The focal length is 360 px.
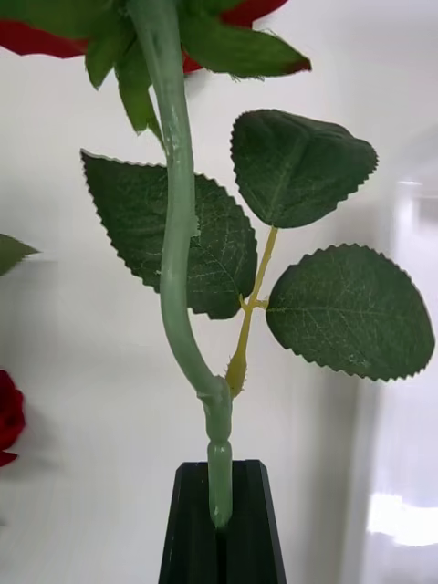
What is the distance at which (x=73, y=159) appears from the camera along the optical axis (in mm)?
249

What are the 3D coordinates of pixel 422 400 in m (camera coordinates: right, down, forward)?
(0.145, 0.075, 0.248)

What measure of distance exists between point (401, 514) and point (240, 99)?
0.312m

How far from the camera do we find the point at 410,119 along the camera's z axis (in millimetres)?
240

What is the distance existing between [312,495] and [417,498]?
0.074 meters

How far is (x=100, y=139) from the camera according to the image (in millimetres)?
247

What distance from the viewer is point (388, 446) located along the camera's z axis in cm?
25.1

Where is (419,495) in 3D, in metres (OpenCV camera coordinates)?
(0.145, 0.143, 0.251)

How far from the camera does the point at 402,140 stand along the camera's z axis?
0.790 ft

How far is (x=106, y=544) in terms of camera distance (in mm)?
261

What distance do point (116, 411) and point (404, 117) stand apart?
286 mm

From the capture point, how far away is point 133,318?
0.253 metres

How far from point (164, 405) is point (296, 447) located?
3.86 inches

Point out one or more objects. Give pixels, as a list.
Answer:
- rose stem (178,265)

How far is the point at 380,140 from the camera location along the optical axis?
24.1 cm
